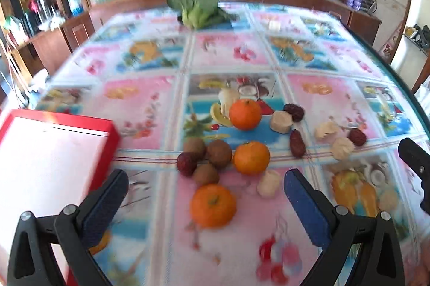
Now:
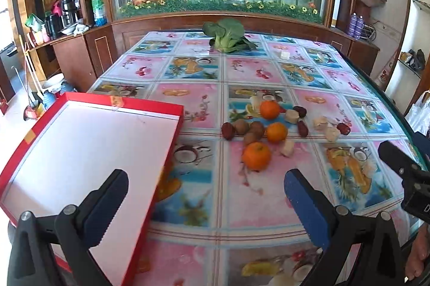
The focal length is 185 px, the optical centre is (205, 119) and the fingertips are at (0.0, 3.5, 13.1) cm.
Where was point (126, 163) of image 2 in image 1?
[52, 204]
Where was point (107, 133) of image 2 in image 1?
[41, 160]
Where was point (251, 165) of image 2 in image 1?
[202, 221]
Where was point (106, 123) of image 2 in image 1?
[41, 147]
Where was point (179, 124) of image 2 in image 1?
[110, 146]
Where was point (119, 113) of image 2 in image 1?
[54, 131]
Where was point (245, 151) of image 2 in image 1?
[194, 199]
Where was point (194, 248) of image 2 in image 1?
out of view
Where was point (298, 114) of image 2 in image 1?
[292, 117]
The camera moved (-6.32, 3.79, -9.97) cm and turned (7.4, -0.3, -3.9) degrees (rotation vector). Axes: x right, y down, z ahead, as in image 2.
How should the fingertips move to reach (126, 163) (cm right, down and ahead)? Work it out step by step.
In image 1: (52, 204)
Lens distortion: too large to triangulate
Depth by eye ≈ 22.0 cm
Right of the camera ≈ -10.3 cm
Down from the camera ≈ 5.8 cm
Offset = (right, down, depth) − fingertips = (-10.3, 5.8, 22.0) − (0.0, 3.5, 13.1) = (-10.3, 2.3, 8.9) cm
Would the fingertips close on that exact spot? no
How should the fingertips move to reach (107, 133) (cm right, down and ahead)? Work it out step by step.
In image 1: (41, 160)
Lens distortion: too large to triangulate
Depth by eye ≈ 25.6 cm
Right of the camera ≈ -15.1 cm
Down from the camera ≈ 2.3 cm
Offset = (right, down, depth) − fingertips = (-15.1, 2.3, 25.6) − (0.0, 3.5, 13.1) = (-15.1, -1.2, 12.5) cm
Would the fingertips close on that exact spot? no
